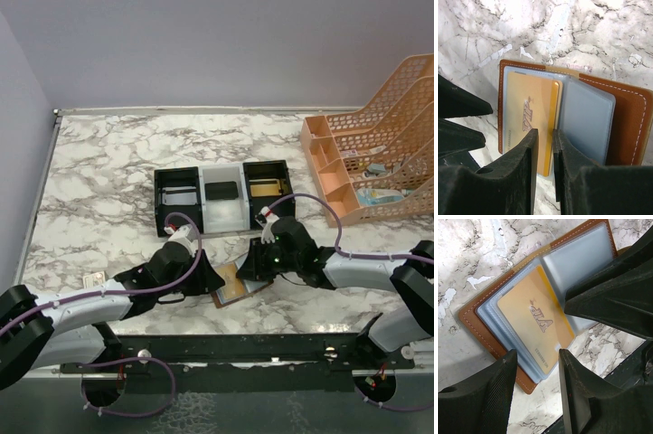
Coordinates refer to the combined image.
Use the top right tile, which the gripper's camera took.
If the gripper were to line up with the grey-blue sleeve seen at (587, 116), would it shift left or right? right
